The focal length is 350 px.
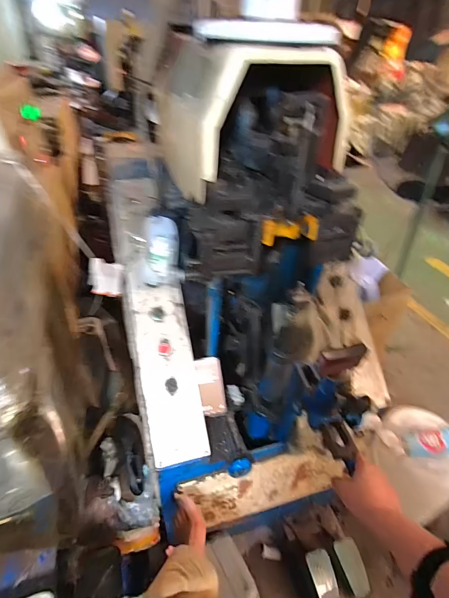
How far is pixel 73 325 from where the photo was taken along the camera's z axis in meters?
0.98

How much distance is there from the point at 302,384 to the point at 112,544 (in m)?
0.72

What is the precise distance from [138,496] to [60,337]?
1.701ft

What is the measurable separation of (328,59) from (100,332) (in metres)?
1.44

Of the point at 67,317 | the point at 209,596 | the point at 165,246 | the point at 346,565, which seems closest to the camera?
the point at 209,596

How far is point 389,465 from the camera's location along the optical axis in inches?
48.90

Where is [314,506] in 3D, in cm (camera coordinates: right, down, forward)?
(33.2, 77.1, 127.9)

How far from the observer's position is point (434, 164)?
165.0 cm

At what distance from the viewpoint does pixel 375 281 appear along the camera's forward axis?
137.5cm

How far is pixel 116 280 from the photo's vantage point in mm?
846

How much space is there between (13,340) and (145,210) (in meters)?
0.54

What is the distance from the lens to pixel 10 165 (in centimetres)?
67.4

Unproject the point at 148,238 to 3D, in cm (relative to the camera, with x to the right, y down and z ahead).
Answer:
(-18.5, -14.6, 83.9)

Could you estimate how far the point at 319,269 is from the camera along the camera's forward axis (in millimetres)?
897

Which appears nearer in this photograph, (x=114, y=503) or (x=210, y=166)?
(x=210, y=166)

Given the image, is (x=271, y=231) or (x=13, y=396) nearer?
(x=13, y=396)

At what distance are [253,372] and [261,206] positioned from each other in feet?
1.77

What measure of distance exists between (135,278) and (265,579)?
1.09 meters

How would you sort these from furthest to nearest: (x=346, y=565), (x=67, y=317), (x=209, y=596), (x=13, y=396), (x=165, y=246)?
(x=346, y=565), (x=67, y=317), (x=165, y=246), (x=209, y=596), (x=13, y=396)

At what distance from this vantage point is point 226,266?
27.94 inches

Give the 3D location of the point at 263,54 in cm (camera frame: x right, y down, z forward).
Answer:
(6.7, -41.9, 59.2)

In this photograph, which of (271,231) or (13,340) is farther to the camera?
(271,231)

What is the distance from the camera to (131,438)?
41.71 inches
